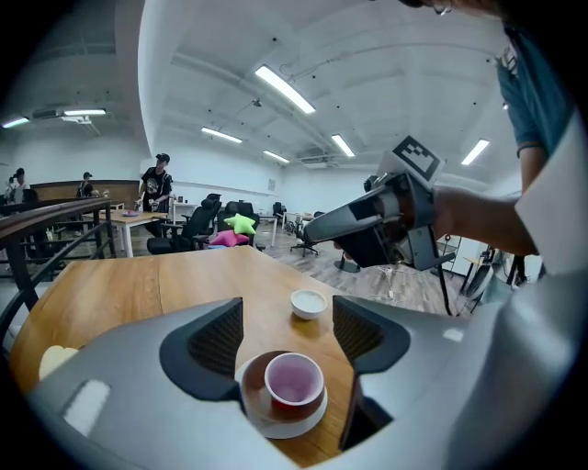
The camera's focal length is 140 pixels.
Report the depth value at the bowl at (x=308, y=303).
roughly 37 centimetres
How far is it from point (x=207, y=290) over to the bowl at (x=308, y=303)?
roughly 32 centimetres
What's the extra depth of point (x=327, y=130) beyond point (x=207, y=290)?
roughly 348 centimetres
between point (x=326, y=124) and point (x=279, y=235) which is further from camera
point (x=279, y=235)
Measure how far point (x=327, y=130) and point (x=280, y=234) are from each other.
roughly 398 centimetres
